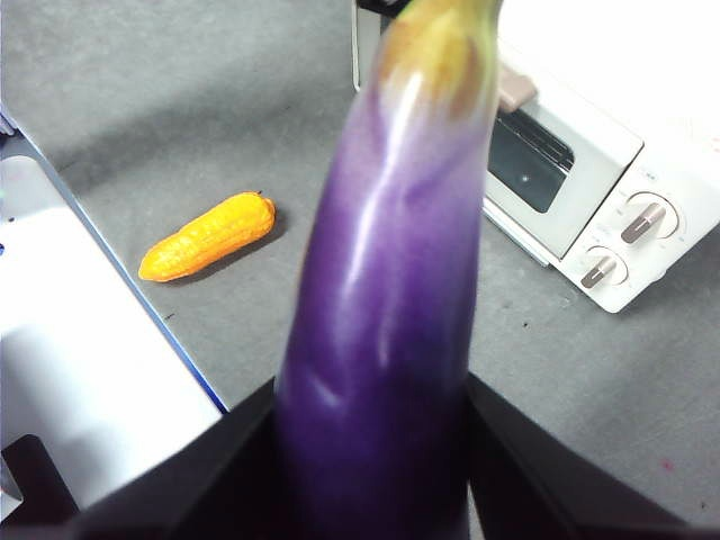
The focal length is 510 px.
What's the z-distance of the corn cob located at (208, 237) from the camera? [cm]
47.1 cm
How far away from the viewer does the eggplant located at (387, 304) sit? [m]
0.080 m
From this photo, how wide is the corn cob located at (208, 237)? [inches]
1.7 in
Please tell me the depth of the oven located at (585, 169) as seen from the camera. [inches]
14.9 in
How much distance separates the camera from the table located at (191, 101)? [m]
0.595 m
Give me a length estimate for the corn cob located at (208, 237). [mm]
141 mm
